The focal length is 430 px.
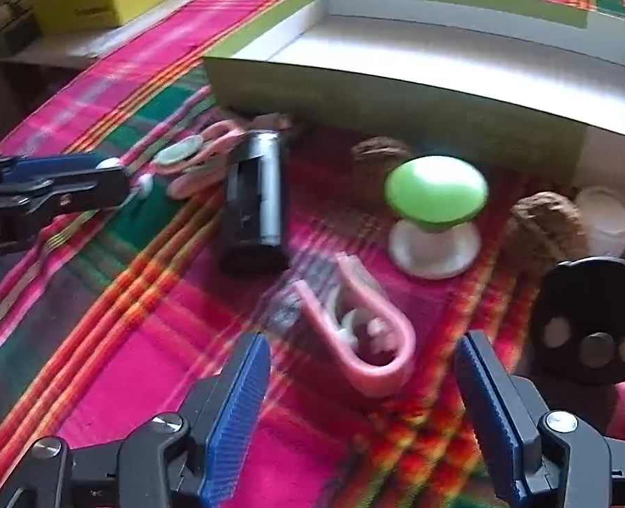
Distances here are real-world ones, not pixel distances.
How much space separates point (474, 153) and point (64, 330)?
0.651 feet

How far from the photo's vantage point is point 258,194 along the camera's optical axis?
0.16 m

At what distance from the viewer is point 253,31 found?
25.0 centimetres

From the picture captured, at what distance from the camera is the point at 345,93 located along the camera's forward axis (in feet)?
0.62

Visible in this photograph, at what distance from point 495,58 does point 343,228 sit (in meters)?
0.17

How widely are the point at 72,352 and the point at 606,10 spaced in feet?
1.57

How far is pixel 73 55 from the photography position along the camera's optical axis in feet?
1.36

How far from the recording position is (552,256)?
125 millimetres

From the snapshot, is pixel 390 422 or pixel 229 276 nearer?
pixel 390 422

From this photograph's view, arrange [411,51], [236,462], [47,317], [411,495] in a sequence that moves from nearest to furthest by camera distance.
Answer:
[236,462]
[411,495]
[47,317]
[411,51]

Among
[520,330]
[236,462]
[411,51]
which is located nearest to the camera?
[236,462]

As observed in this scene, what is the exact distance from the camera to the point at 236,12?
364 mm

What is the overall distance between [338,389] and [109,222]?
14.7 centimetres

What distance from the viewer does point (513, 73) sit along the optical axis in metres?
0.22

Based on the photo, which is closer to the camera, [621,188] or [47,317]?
[621,188]

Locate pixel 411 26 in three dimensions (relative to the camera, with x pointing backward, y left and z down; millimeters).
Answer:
(-275, -70, -167)

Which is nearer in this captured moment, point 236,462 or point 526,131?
point 236,462

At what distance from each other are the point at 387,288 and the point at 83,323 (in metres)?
0.13

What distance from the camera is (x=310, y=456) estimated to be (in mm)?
119

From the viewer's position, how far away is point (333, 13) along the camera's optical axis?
310mm

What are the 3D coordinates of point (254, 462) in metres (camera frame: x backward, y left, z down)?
(-0.121, 0.019, 0.064)

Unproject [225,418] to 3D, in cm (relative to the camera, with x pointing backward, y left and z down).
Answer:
(-8.3, 1.8, 3.4)

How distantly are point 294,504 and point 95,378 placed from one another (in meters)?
0.09
